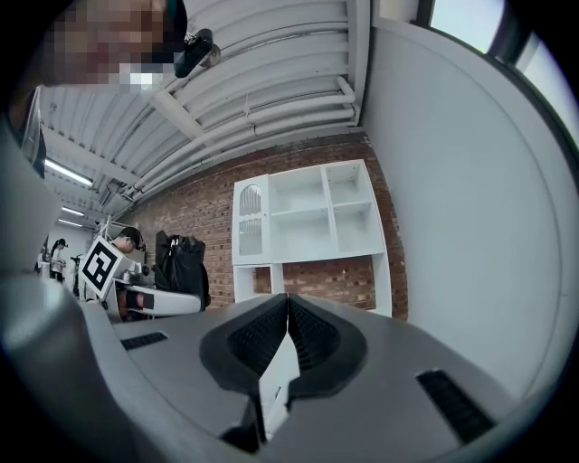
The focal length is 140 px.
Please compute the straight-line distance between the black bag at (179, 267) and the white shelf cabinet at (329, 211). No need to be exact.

The distance separating the black bag at (179, 267) and the white shelf cabinet at (329, 211) is roughly 79 cm.

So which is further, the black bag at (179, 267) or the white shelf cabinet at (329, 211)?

Given the black bag at (179, 267) and the white shelf cabinet at (329, 211), the farther one from the lens is the white shelf cabinet.

